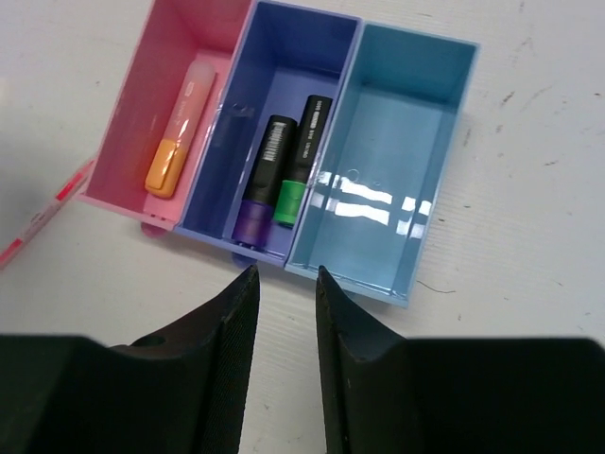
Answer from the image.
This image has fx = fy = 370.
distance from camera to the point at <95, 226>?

0.321 m

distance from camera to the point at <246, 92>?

0.270 m

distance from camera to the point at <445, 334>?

0.272 m

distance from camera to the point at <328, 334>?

0.082 m

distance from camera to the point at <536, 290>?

0.267 m

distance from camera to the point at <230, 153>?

0.273 m

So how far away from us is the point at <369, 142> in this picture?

0.294 m

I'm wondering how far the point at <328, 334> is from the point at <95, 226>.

0.304 m

